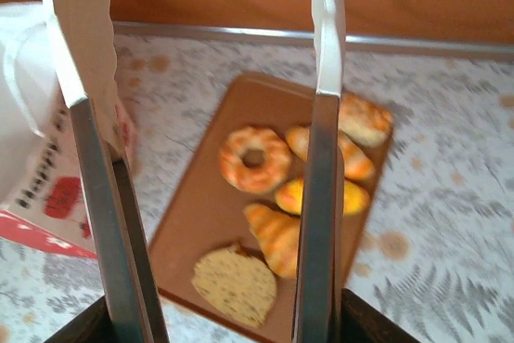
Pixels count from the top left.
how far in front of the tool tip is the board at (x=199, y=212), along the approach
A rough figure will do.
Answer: 39 cm
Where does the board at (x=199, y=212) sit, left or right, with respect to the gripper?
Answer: left
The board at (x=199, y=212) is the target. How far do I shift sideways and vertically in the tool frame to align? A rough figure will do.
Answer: left by 3 cm / down by 20 cm
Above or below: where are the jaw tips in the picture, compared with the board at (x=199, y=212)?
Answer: below
